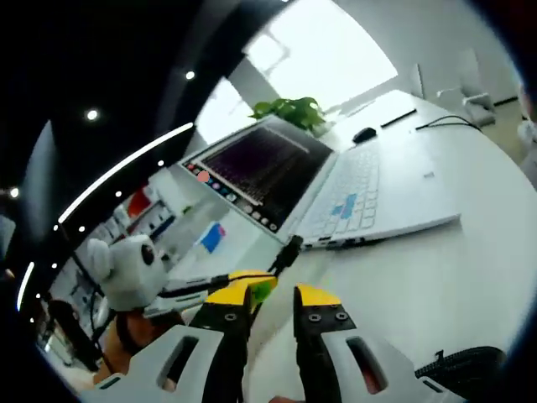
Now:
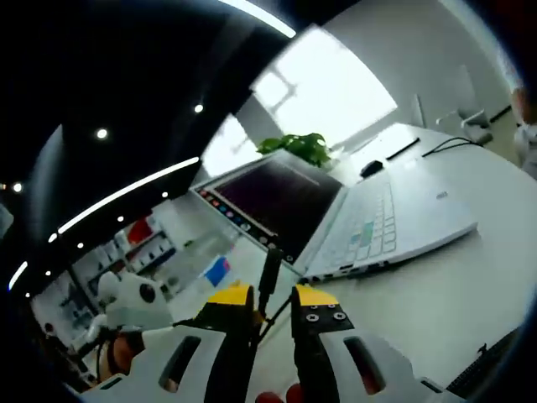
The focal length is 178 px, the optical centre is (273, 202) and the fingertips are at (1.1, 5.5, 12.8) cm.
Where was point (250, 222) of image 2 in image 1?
[236, 193]
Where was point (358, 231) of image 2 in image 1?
[341, 202]
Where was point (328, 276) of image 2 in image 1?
[308, 246]
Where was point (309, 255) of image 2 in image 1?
[292, 224]
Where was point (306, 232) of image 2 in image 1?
[291, 200]
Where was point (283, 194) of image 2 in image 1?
[270, 162]
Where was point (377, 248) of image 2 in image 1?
[355, 223]
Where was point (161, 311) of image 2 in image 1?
[162, 281]
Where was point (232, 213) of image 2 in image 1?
[219, 184]
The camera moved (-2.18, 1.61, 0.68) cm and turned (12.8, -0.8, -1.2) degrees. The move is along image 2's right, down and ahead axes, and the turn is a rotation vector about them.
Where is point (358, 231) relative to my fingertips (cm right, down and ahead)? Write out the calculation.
In image 1: (341, 202)
Lens distortion: too large to triangulate
Estimated depth ~ 25.3 cm
Right of the camera ~ 13.3 cm
Down from the camera ~ 4.5 cm
Offset = (right, down, depth) - fingertips = (13.3, 4.5, 25.3) - (1.1, 5.5, 12.8) = (12.2, -1.0, 12.5) cm
Would the fingertips close on that exact spot? no
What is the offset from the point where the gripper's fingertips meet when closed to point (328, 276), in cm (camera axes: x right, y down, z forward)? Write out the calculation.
In image 1: (308, 246)
Lens distortion: too large to triangulate
Estimated depth ~ 21.4 cm
Right of the camera ~ 7.3 cm
Down from the camera ~ 9.8 cm
Offset = (right, down, depth) - fingertips = (7.3, 9.8, 21.4) - (1.1, 5.5, 12.8) = (6.2, 4.3, 8.6) cm
Would the fingertips close on that exact spot? no
